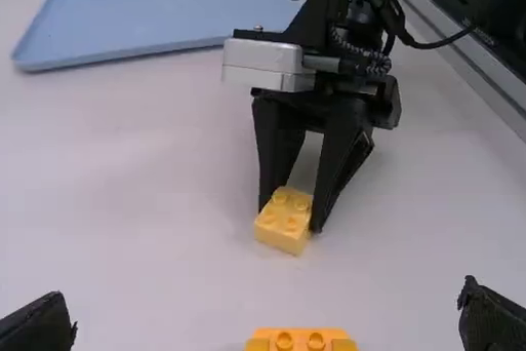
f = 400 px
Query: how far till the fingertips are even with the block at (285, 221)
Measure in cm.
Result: 14.8 centimetres
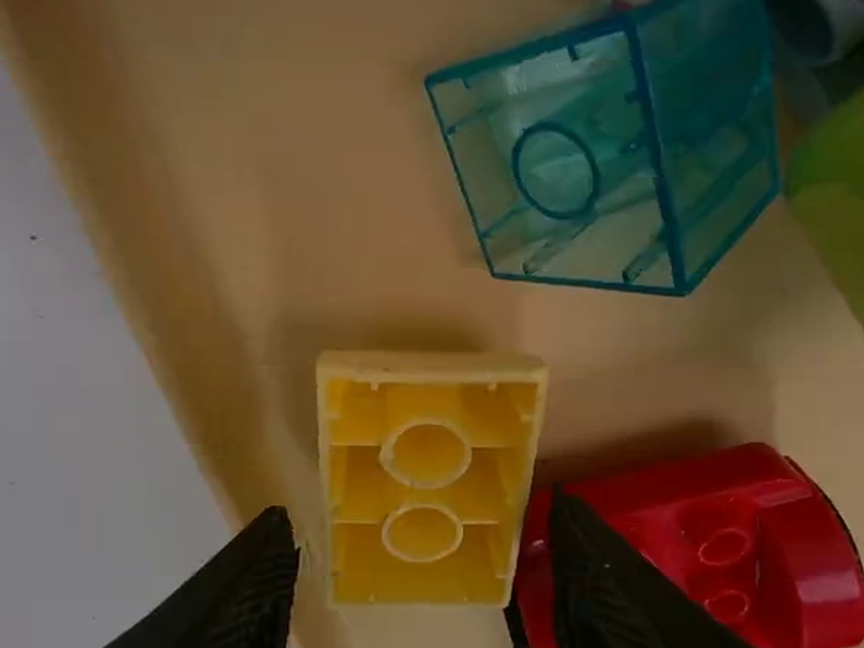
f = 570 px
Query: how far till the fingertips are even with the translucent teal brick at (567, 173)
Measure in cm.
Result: 0.5 centimetres
